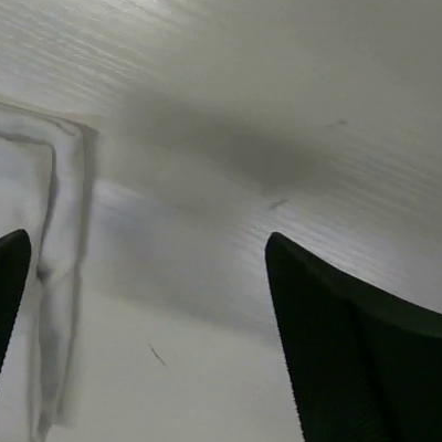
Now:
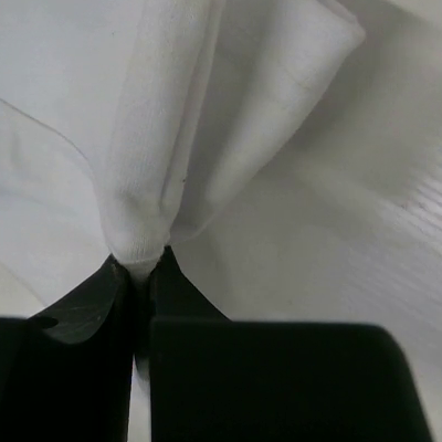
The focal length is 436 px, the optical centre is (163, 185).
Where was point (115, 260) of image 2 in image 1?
on the gripper
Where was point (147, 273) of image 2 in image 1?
on the gripper
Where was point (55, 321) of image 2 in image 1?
on the gripper
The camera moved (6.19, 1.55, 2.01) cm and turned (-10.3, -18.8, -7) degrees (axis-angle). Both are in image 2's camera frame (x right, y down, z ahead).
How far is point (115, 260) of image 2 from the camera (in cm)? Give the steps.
Match in image 1: it moves with the camera, so can't triangulate
Depth by eye ≈ 11.5 cm
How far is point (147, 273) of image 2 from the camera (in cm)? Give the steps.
Match in image 1: it moves with the camera, so can't triangulate
Depth by eye ≈ 10.5 cm
